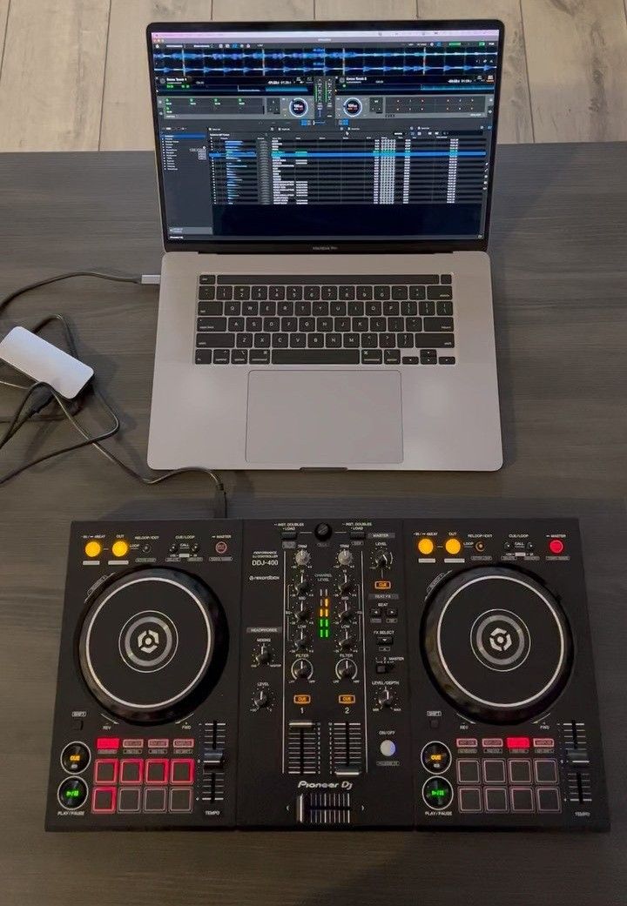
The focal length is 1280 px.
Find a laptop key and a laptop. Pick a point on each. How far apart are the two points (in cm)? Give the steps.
Laptop key: at (315, 357), depth: about 133.7 cm
Laptop: at (326, 244), depth: about 136.1 cm
Difference in the image plane: about 12.2 cm
Depth difference = 136.1 - 133.7 = 2.4 cm
Distance = sqrt(difference in the image plane^2 + depth difference^2) = sqrt(12.2^2 + 2.4^2) = 12.4 cm
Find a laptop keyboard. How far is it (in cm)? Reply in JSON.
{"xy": [326, 321], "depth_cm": 134.8}
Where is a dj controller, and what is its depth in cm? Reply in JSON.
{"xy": [327, 678], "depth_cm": 116.8}
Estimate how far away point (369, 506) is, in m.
1.282
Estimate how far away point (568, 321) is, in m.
1.367
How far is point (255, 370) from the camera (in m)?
1.331
